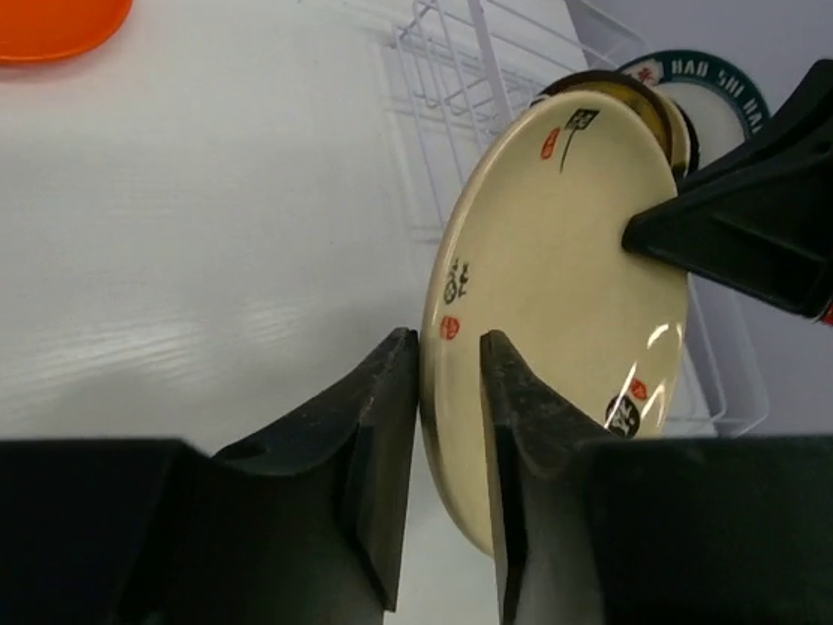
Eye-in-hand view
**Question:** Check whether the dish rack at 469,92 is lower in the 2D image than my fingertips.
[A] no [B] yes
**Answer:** A

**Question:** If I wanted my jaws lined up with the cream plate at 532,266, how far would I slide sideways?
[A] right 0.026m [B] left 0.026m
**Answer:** A

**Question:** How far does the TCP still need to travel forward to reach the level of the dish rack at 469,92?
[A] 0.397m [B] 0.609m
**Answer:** A

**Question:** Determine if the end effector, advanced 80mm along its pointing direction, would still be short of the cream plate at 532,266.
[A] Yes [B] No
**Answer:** B

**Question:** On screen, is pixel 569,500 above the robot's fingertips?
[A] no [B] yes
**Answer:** A

